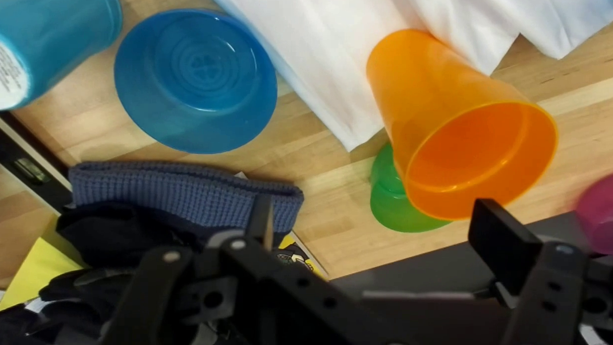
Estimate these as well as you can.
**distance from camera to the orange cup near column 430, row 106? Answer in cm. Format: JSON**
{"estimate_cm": 20.5}

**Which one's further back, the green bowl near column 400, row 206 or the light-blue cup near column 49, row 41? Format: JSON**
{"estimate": "green bowl"}

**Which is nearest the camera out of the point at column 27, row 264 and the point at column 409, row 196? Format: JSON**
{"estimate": "point at column 409, row 196"}

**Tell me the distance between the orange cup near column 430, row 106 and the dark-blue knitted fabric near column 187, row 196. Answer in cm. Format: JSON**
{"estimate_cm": 24.4}

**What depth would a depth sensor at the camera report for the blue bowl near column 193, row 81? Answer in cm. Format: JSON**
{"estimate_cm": 31.3}

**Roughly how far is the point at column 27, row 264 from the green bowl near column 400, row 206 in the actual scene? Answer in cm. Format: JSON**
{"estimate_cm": 41.1}

